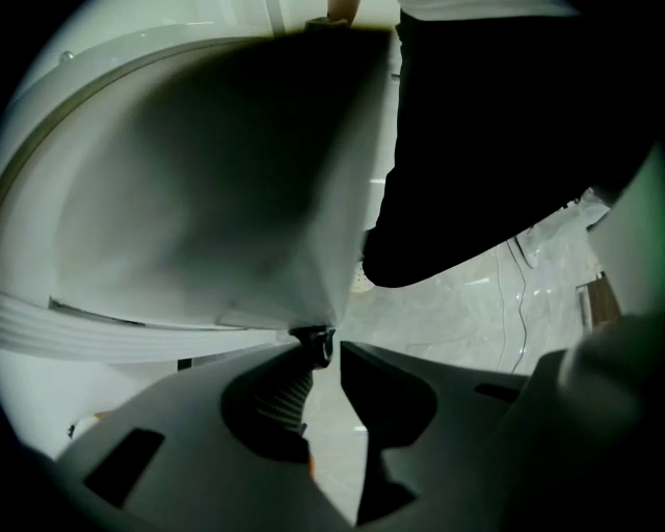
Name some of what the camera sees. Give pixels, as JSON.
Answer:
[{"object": "door", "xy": [208, 187]}]

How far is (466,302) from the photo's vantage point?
2.024 ft

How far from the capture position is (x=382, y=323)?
620 millimetres

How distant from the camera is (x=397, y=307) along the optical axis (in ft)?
2.093

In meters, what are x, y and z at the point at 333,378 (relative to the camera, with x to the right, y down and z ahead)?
(0.008, 0.468, 0.562)

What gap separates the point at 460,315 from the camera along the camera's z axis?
60.1 cm

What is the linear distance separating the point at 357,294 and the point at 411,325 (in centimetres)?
27.5

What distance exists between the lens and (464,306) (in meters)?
0.613

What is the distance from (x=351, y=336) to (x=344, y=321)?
0.221ft

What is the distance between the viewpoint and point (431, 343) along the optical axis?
0.575 metres

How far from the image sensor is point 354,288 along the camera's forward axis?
656mm

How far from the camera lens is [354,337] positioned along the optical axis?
608 mm

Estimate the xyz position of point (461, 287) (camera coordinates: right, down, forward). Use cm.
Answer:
(64.9, 11.0, 64.3)

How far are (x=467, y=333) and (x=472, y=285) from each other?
9.60 inches

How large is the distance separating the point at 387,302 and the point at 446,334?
322mm
